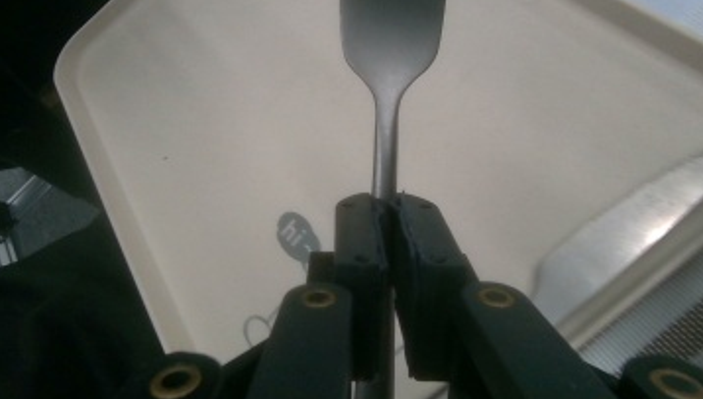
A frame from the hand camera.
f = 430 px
Are the camera and the spot at (132, 252) separated by more than 300 mm?
Answer: No
If I'm looking through this camera, how far away is the spot at (330, 215)? Give it in mm.
Answer: 217 mm
Find how much deeper the beige rectangular plastic tray located at (224, 130) is than the grey metal fork located at (387, 56) in this image. Give it in mm.
Answer: 144 mm
